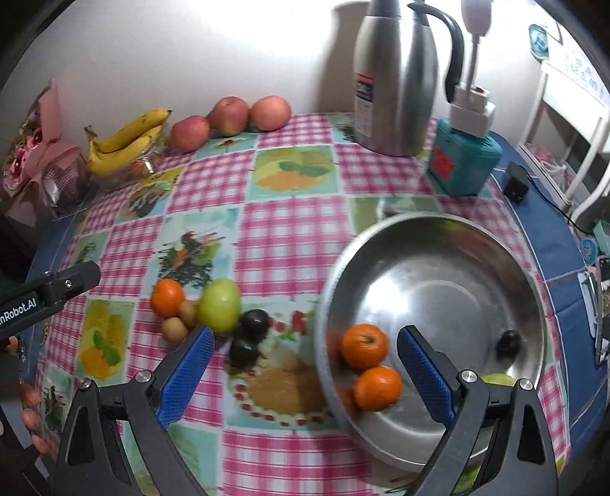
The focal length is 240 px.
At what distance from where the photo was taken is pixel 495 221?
23.5 cm

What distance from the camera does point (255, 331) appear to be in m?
0.182

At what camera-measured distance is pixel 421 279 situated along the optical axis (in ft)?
0.682

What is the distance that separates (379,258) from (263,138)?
0.953ft

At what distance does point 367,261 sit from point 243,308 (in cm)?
12.1

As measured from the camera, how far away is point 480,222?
23.6 cm

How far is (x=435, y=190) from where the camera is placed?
10.49 inches

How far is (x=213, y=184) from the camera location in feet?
0.987

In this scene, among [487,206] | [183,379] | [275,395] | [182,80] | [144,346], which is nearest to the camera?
[183,379]

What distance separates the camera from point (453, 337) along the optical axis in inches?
6.90

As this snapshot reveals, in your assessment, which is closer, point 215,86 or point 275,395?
point 275,395

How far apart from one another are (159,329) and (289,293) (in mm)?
144

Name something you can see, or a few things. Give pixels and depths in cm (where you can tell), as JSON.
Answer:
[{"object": "green fruit", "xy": [498, 379]}, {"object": "steel thermos", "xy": [395, 76], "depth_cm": 21.1}, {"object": "steel bowl", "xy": [439, 275], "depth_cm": 20.8}, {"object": "dark plum", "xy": [510, 342]}, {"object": "teal box", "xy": [463, 160], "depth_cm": 20.9}]

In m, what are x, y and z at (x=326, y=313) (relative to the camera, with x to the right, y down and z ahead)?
(0.016, 0.037, 0.169)

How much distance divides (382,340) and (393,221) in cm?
10.8

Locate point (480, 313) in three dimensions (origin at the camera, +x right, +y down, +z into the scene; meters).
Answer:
(0.176, 0.050, 0.181)

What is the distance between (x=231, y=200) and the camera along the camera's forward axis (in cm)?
28.3

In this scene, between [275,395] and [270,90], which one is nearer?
[275,395]
